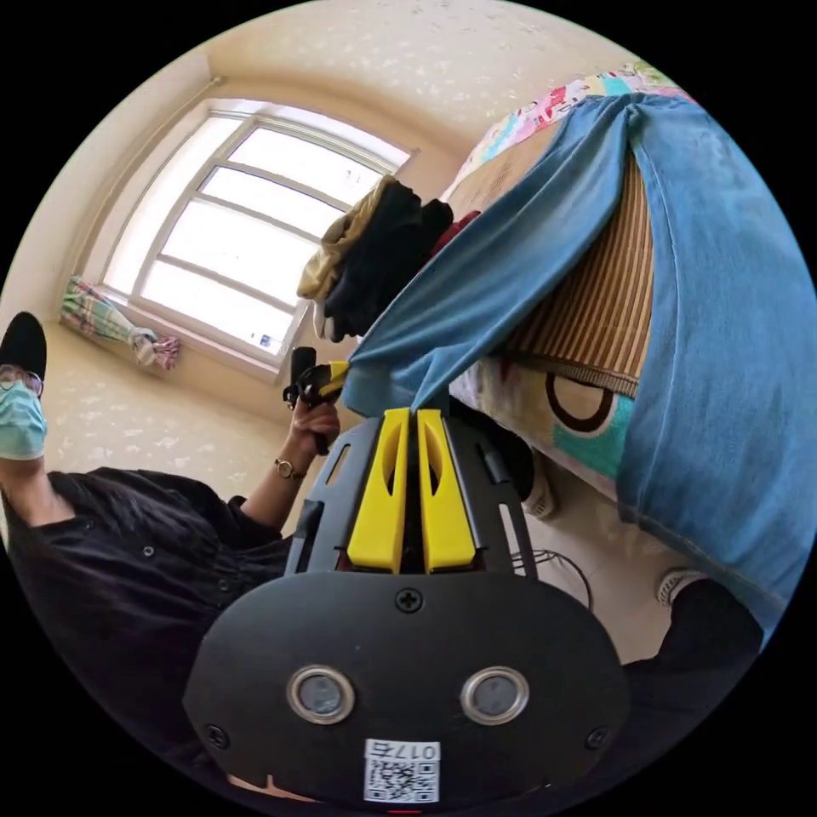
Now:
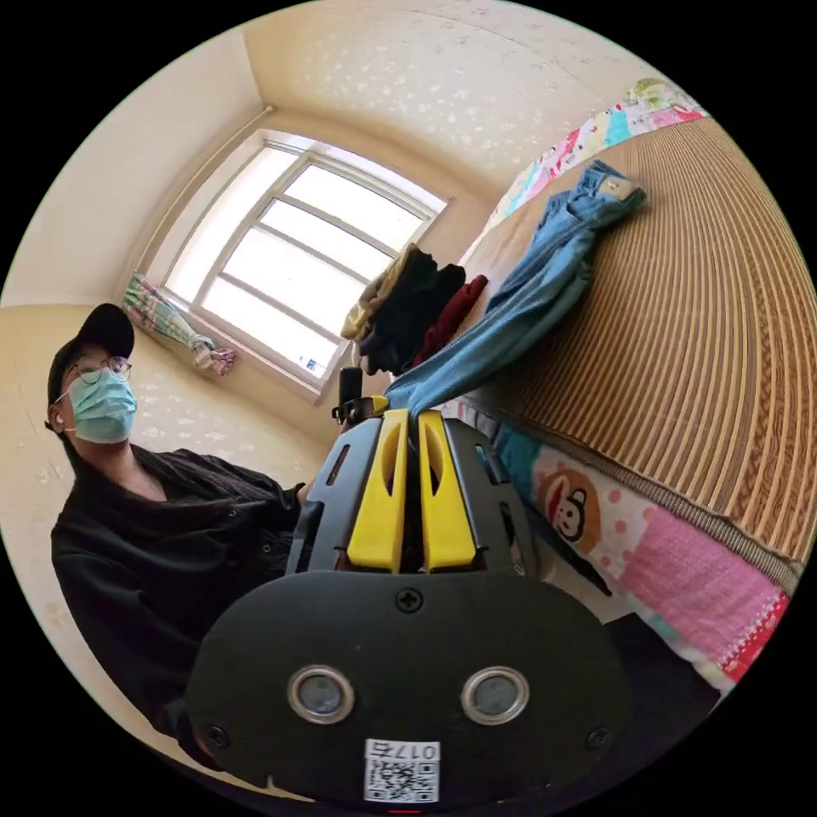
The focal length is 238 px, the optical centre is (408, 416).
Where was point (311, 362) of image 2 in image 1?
[265, 338]
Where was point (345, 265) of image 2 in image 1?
[297, 226]
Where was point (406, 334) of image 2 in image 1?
[386, 282]
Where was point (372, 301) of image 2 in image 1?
[339, 242]
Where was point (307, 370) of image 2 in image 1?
[261, 348]
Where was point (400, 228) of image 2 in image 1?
[357, 184]
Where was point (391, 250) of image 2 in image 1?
[348, 208]
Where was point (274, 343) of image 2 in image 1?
[223, 323]
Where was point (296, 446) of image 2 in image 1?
[261, 436]
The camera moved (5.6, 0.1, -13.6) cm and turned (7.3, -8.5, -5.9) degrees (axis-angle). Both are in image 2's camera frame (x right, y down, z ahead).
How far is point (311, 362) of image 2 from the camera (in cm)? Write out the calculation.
Match in image 1: (265, 338)
Lens distortion: too large to triangulate
Estimated depth ≈ 162.9 cm
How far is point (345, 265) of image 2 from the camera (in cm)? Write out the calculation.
Match in image 1: (297, 226)
Lens distortion: too large to triangulate
Estimated depth ≈ 149.9 cm
